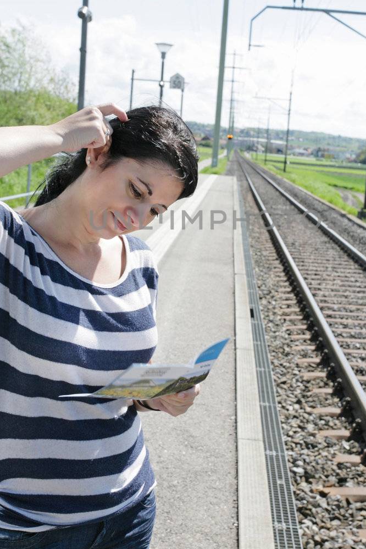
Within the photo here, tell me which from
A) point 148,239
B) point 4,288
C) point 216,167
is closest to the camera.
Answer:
point 4,288

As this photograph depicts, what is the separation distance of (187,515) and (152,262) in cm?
259

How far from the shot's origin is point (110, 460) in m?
1.84

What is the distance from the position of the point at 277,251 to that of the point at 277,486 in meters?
10.7

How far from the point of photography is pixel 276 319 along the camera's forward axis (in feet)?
31.5

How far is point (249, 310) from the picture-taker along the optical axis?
30.0 ft

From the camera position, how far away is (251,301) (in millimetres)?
10046

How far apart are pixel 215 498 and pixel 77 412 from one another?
3.01 metres

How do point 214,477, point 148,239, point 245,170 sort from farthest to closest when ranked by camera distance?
1. point 245,170
2. point 148,239
3. point 214,477

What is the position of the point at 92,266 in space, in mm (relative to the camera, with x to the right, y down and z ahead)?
(-235, -22, 1873)

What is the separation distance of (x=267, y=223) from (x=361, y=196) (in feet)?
119

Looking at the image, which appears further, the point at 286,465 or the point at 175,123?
the point at 286,465

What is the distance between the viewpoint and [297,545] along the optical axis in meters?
4.19

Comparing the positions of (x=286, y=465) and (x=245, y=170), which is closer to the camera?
(x=286, y=465)

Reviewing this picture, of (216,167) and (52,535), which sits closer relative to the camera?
(52,535)

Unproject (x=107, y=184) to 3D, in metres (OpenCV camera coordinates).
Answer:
(-0.19, -0.23, 1.86)

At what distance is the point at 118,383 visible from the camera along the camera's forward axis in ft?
5.44

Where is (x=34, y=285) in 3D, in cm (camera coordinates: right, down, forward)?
(-34, 2, 169)

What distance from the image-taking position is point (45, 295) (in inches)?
67.0

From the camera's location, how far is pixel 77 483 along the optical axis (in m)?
1.77

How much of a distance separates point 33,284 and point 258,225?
60.7 ft

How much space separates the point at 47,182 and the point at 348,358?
635 centimetres

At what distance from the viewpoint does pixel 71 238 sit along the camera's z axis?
73.2 inches
